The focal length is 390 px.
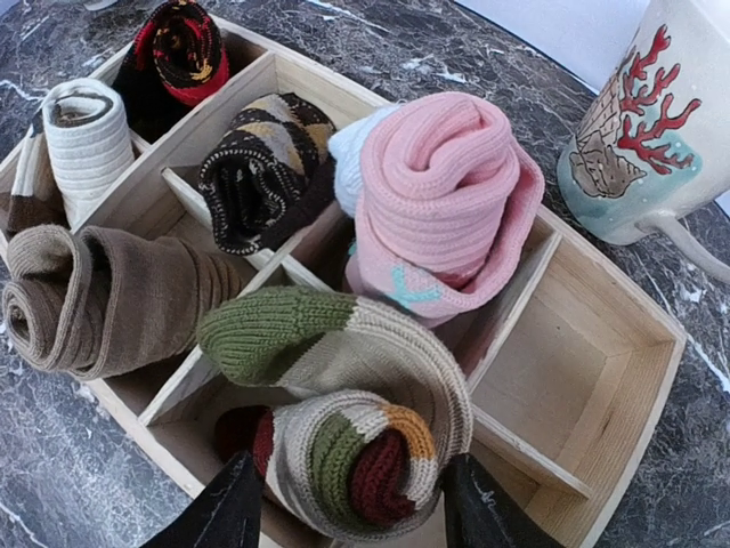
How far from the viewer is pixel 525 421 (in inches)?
6.38

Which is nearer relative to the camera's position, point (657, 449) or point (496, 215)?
point (496, 215)

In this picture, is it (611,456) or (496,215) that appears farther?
(611,456)

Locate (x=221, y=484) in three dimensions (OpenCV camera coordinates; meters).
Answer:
(-0.029, 0.046, 0.075)

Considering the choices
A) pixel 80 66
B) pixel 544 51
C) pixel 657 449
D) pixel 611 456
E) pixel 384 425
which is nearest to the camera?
pixel 384 425

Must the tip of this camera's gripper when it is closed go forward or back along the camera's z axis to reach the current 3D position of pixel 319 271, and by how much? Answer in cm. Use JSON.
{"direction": "forward", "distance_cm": 5.9}

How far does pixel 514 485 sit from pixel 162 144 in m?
0.214

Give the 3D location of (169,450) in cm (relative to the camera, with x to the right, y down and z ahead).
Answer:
(-5.9, 5.6, 10.6)

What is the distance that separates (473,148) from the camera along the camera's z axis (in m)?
0.073

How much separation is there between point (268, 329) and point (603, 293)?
0.447 ft

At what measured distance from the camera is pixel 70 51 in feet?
0.774

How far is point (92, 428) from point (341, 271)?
144mm

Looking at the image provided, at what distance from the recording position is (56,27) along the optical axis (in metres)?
0.250

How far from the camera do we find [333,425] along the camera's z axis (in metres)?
0.080

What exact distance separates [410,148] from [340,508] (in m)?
0.076

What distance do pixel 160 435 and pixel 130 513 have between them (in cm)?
7.8

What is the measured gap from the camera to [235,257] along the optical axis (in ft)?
0.572

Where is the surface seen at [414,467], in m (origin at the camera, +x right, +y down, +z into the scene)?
(0.013, 0.042, 0.077)

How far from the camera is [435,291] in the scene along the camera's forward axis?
0.298ft

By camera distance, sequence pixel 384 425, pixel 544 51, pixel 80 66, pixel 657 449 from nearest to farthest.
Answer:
pixel 384 425, pixel 657 449, pixel 80 66, pixel 544 51

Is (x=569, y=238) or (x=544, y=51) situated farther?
(x=544, y=51)

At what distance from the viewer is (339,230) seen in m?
0.148

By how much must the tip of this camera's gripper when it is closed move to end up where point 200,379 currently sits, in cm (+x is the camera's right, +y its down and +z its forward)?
(-5.4, -1.5, 3.3)

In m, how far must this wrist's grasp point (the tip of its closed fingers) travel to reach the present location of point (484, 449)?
0.089

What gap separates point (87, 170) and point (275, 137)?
8.1cm

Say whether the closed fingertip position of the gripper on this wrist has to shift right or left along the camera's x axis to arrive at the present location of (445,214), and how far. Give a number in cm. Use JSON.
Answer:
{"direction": "right", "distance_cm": 1.8}

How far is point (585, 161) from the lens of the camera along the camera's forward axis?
0.174m
